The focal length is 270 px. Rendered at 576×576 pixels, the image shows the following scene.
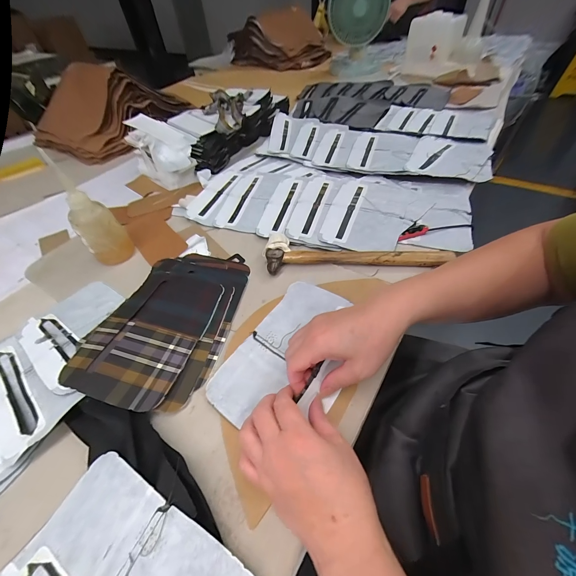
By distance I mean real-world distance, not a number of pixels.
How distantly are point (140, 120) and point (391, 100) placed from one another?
28.99 inches

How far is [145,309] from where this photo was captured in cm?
37.5

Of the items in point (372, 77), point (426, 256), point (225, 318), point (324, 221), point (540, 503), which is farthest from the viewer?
point (372, 77)

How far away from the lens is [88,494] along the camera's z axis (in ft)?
0.82

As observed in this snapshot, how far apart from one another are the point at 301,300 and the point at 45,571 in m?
0.34

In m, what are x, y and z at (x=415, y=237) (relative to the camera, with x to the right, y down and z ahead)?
(0.213, -0.085, 0.455)

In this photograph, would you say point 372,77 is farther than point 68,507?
Yes

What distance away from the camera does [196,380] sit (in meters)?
0.32

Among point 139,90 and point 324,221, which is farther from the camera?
point 139,90

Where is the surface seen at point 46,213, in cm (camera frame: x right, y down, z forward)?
(-48.8, -15.0, 55.2)

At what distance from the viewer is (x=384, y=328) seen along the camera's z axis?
256 mm

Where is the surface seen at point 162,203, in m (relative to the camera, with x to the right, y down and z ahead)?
(-0.267, -0.179, 0.582)

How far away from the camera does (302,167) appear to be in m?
0.62

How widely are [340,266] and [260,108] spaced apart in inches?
20.42

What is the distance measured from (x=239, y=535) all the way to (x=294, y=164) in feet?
2.10

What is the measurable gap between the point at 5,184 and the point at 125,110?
13.41 inches

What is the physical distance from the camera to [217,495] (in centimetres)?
25.1

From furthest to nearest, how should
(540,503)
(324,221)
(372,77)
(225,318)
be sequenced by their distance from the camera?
(372,77) > (324,221) > (225,318) > (540,503)

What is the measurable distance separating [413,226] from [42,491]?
22.97 inches

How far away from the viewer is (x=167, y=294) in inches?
15.55

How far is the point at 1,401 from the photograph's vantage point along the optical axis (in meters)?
0.32

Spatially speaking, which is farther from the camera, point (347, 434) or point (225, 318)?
point (225, 318)

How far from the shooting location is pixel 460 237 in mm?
451
